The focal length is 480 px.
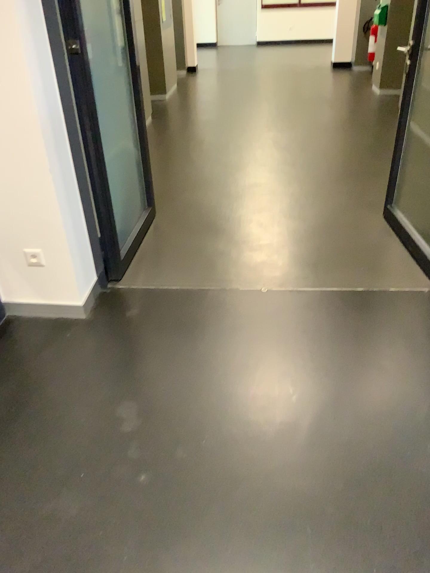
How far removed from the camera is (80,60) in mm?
2137

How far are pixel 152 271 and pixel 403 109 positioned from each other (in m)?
1.80

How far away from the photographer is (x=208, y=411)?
73.3 inches

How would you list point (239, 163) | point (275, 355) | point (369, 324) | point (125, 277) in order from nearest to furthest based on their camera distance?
point (275, 355) → point (369, 324) → point (125, 277) → point (239, 163)

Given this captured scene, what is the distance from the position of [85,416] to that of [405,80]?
2605mm

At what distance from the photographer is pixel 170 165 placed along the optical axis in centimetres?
431

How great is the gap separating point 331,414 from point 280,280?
3.19ft

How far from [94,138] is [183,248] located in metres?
0.91

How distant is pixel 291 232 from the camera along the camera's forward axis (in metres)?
3.10

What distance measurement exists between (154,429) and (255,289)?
3.42 feet

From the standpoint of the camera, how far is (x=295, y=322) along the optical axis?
7.60 feet

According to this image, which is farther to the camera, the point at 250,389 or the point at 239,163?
the point at 239,163

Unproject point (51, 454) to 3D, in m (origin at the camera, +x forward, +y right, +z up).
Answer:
(1.72, -0.59, -0.61)

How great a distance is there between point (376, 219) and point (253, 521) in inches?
91.2

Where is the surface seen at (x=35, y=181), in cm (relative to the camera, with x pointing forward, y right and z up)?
(206, -78, 45)

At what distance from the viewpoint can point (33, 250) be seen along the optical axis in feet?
7.47

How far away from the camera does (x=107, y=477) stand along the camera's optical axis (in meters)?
1.63

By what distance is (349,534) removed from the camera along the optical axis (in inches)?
56.1

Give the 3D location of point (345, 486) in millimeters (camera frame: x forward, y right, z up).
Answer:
(1561, 422, -658)

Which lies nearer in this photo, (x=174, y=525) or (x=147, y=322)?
(x=174, y=525)

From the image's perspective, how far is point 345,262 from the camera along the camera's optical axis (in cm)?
276

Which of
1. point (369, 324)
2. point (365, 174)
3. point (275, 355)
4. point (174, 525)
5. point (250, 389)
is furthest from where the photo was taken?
point (365, 174)

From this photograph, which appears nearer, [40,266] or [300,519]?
[300,519]
